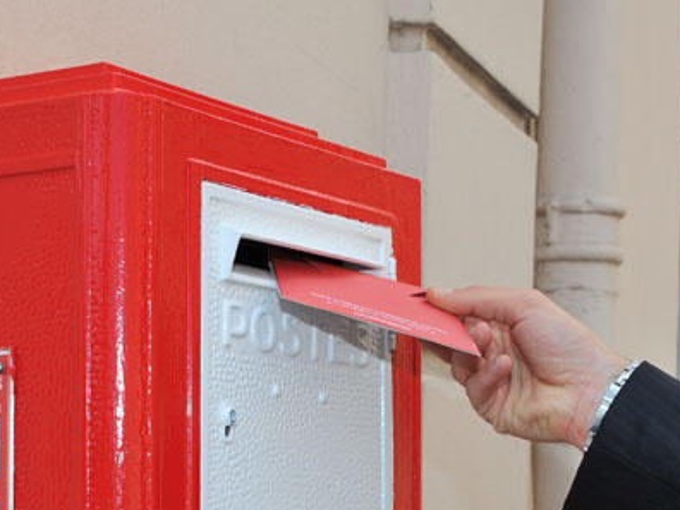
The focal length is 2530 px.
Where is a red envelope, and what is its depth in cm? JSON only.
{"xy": [368, 299], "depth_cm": 167.5}
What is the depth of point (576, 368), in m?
1.900
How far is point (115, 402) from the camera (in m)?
1.510
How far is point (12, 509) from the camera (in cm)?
153.5
